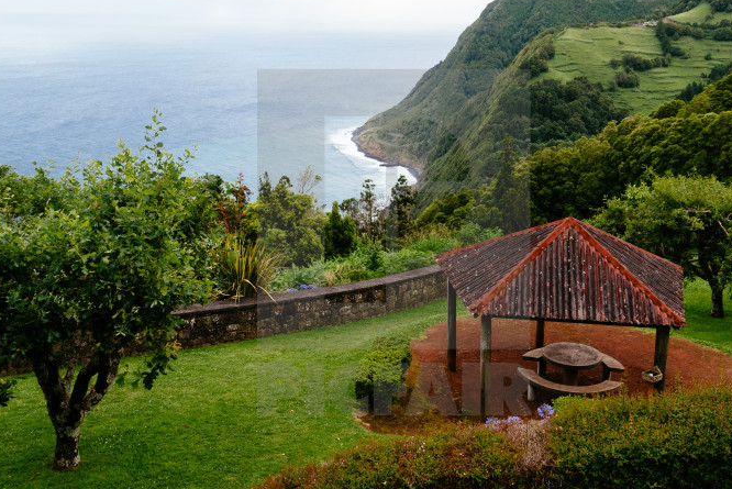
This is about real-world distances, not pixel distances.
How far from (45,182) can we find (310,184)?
17111 mm

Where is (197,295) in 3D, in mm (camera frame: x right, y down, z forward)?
(-1635, 477, 6206)

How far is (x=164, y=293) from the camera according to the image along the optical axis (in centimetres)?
564

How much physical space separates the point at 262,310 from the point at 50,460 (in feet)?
15.2

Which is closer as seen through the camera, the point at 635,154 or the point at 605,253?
the point at 605,253

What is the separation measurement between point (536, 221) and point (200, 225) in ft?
92.5

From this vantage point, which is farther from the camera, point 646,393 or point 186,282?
point 646,393

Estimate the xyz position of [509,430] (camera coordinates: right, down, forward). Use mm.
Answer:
(1075, 1368, 4703)

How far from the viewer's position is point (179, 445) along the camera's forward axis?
726 centimetres

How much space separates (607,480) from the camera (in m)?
4.20

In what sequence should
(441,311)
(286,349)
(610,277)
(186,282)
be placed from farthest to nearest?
(441,311)
(286,349)
(610,277)
(186,282)

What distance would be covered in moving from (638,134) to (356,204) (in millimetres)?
20593

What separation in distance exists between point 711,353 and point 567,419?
696cm

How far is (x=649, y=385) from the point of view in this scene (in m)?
8.94

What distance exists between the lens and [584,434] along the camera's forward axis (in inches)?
174

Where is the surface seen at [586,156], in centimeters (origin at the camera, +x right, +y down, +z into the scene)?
(1255, -501, 3431)

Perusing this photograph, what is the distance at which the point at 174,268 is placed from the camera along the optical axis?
243 inches

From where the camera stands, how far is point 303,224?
21903 mm

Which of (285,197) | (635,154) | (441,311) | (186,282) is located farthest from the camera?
(635,154)

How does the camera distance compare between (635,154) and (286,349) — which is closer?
(286,349)

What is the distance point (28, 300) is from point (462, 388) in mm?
5757

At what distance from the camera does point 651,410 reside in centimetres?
459

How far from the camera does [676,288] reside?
28.3 feet
